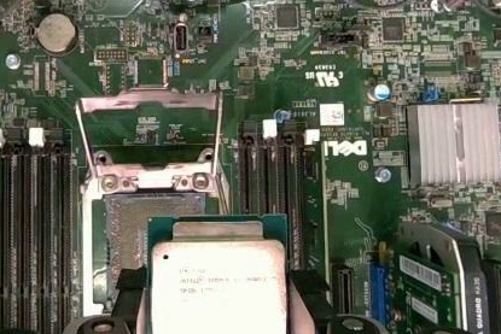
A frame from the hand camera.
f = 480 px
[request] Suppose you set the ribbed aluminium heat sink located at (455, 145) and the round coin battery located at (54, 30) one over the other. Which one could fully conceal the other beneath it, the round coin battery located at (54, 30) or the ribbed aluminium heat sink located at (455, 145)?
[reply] the ribbed aluminium heat sink
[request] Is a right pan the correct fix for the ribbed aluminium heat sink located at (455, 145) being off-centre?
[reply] yes
